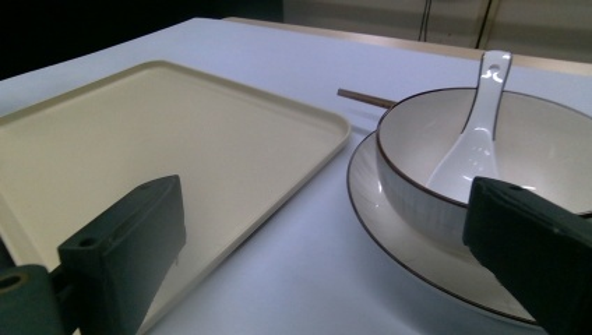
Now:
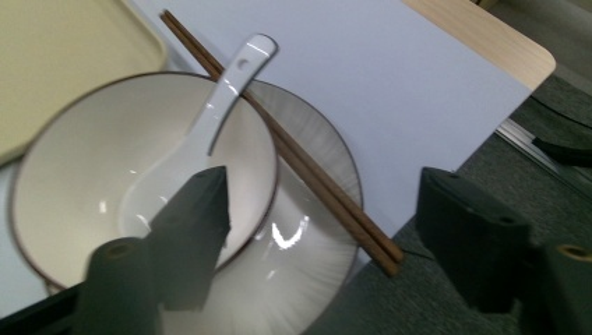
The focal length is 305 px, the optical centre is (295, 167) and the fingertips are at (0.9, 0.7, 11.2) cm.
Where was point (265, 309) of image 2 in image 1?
out of view
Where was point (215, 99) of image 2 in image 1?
[483, 94]
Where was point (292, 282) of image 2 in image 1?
out of view
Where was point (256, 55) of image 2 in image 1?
[501, 60]
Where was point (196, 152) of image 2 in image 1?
[480, 141]
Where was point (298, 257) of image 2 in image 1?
out of view
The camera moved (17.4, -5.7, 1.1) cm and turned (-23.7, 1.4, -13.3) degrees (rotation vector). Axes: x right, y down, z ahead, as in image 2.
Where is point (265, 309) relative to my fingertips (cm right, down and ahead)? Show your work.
Same point in image 1: out of view, so can't triangulate
Depth ~ 17.0 cm
Right of the camera = (x - centre x) * depth / focal length = (265 - 295) * 17.0 / 305 = -1.7 cm
Down from the camera = (y - centre y) * depth / focal length = (309 - 167) * 17.0 / 305 = 7.9 cm
From the fingertips = (right, down, depth) - fingertips = (-1.7, 7.9, 17.0) - (0.9, 0.7, 11.2) = (-2.6, 7.2, 5.8) cm
Would the fingertips close on that exact spot? no
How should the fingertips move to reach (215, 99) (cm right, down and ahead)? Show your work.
Same point in image 1: (483, 94)
Lens distortion: small
Without the rotation = (483, 94) rotated by (23.7, -1.4, 13.3) degrees = (534, -2)
Disparity in x = 534 - 215 = 319 px
Pixels from centre = 534 - 295 = 239 px
Depth = (focal length * move right - pixels from centre * move ahead) / disparity = (305 * 17.4 - 239 * 1.1) / 319 = (5307 - 262.9) / 319 = 5044.1 / 319 = 15.8 cm
Right of the camera = (x - centre x) * depth / focal length = (215 - 295) * 15.8 / 305 = -4.1 cm
Down from the camera = (y - centre y) * depth / focal length = (99 - 167) * 15.8 / 305 = -3.5 cm
From the fingertips = (right, down, depth) - fingertips = (-4.1, -3.5, 15.8) - (0.9, 0.7, 11.2) = (-5.0, -4.2, 4.6) cm
Would the fingertips close on that exact spot? no
